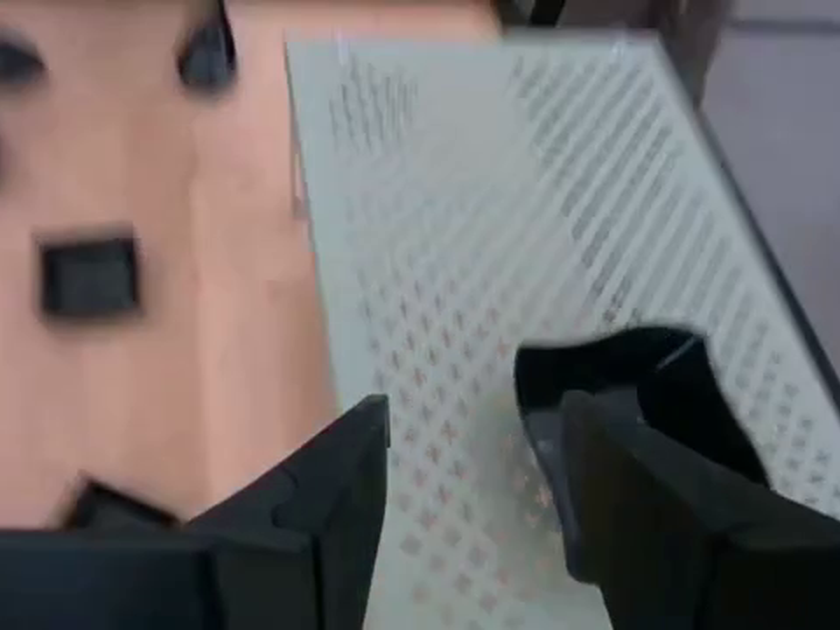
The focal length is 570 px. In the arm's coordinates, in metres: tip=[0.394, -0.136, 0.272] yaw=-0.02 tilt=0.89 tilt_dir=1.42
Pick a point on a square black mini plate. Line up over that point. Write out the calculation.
Square black mini plate: pixel (88, 268)
Spot straight below the gripper: (392, 524)
Error right in the image ≈ -0.195 m
Error up in the image ≈ 0.178 m
Image right, in the arm's axes = (cos(yaw), sin(yaw)) = (cos(-0.02), sin(-0.02)) = (1.000, -0.020)
Image up, in the arm's axes = (-sin(yaw), cos(yaw)) = (0.020, 1.000)
Move = error right · image right + error up · image up = -0.195 · (1.000, -0.020) + 0.178 · (0.020, 1.000) = (-0.191, 0.182) m
Goal = tip + move = (0.394, -0.136) + (-0.191, 0.182) = (0.203, 0.046) m
Length of the move = √((-0.191)² + 0.182²) = 0.264 m
Lined up before the move (within 0.02 m)? 0.264 ≥ 0.02, so no
